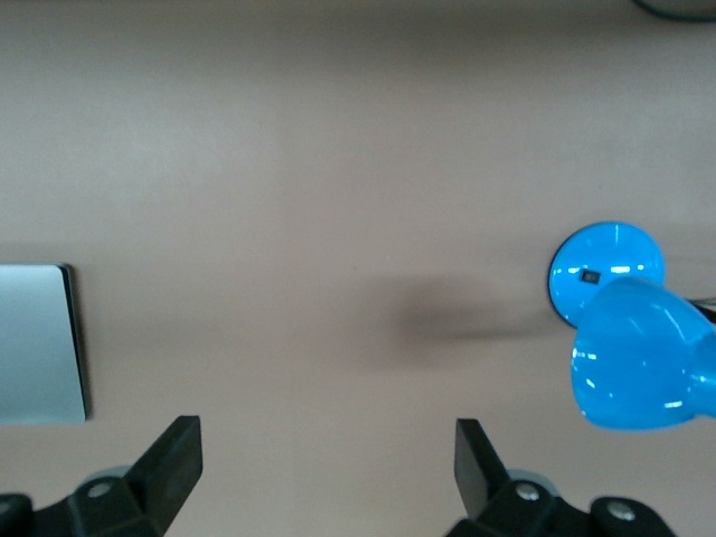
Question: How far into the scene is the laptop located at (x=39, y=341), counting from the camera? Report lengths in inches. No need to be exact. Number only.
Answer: 21

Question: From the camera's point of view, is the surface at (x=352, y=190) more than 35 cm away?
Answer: Yes

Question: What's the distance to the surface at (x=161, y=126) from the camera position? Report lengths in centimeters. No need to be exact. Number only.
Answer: 50

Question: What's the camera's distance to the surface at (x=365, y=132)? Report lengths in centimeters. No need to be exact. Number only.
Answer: 50

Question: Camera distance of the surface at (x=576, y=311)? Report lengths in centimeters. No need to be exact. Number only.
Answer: 54

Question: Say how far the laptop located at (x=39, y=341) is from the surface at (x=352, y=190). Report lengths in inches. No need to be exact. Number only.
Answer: 17

